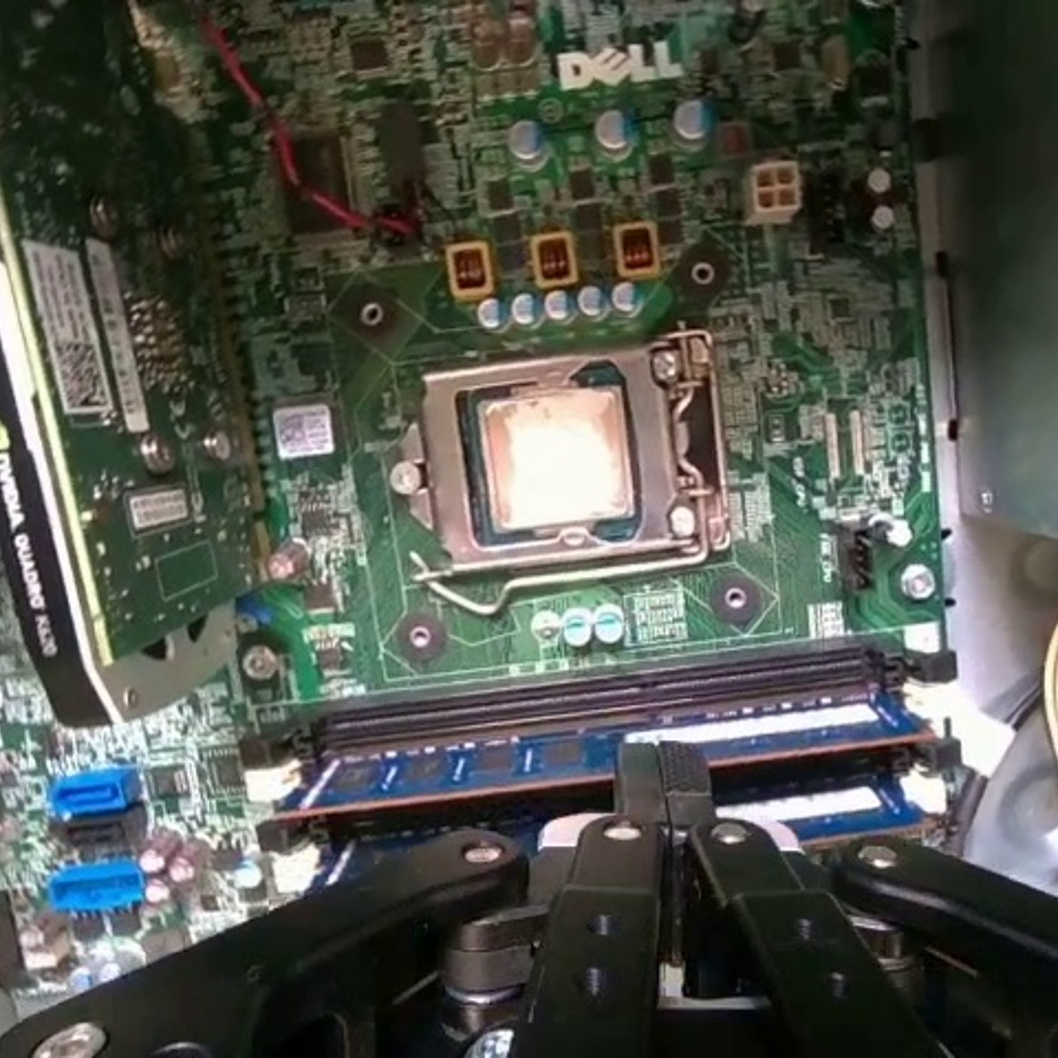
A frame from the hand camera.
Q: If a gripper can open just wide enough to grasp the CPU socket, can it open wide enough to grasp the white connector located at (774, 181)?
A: yes
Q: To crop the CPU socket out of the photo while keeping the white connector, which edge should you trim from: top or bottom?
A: bottom
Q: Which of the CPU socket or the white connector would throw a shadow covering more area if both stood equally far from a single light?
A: the CPU socket
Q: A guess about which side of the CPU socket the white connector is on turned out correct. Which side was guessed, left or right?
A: right
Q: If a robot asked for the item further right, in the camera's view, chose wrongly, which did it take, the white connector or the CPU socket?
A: the CPU socket
